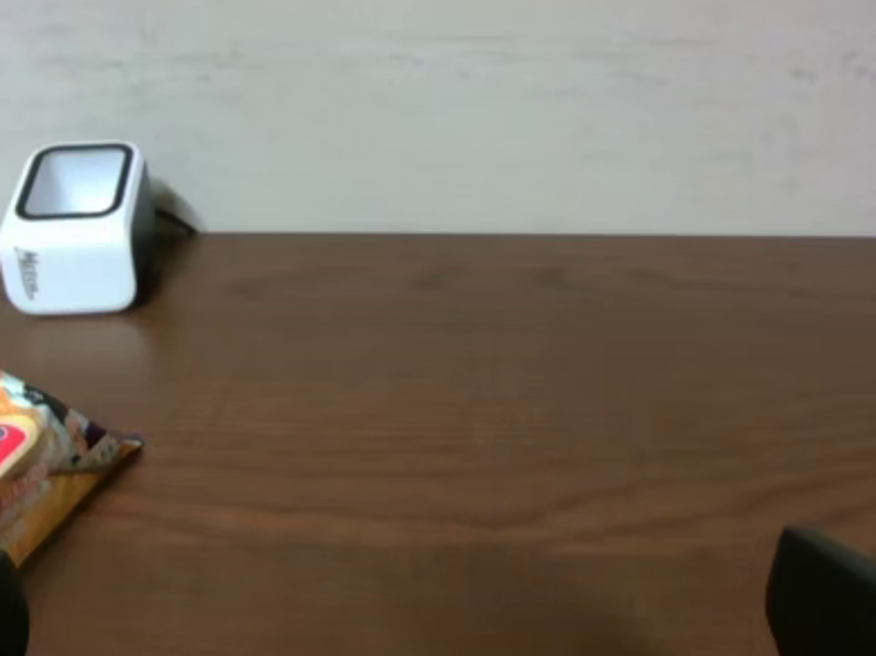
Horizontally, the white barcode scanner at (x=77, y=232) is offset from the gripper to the left.
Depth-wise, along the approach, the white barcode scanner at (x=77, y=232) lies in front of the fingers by 37.9 cm.
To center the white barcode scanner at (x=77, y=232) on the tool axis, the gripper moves 19.7 cm to the left and 5.7 cm down.
